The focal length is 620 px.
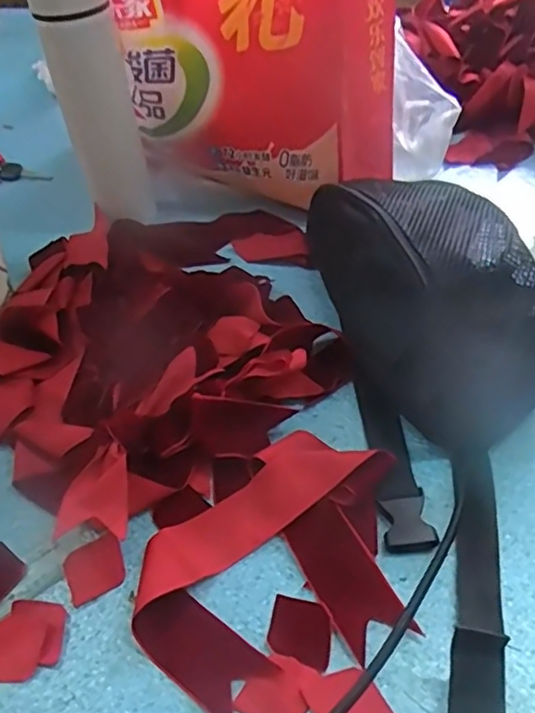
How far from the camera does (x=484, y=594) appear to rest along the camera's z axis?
1.086 ft

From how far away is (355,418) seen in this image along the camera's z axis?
16.98 inches

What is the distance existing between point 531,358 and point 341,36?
309mm

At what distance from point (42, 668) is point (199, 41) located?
0.483 metres

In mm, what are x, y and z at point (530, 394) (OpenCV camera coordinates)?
(173, 26, 410)

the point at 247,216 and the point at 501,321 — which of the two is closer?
the point at 501,321

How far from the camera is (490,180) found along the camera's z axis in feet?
2.103

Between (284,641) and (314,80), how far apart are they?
0.439 metres

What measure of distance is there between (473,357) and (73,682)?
1.017 ft

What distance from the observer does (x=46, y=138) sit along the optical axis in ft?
2.995

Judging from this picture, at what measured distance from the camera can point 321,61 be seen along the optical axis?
1.737ft

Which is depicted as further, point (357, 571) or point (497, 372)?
point (497, 372)

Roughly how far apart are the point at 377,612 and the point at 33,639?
18.7cm

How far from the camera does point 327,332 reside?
0.489 meters

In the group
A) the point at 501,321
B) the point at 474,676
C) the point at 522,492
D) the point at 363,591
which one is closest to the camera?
the point at 474,676

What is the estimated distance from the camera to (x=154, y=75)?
0.571 m

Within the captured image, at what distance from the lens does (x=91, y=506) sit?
0.351 m

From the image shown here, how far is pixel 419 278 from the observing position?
0.420 m

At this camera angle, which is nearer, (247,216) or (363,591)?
(363,591)

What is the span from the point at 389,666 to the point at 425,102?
54.4 centimetres

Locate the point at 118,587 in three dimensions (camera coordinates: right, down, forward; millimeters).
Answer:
(-86, 133, 345)

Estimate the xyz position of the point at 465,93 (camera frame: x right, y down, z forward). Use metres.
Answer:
(0.218, -0.288, 0.711)

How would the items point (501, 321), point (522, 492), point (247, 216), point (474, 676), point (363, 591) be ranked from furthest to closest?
point (247, 216)
point (501, 321)
point (522, 492)
point (363, 591)
point (474, 676)
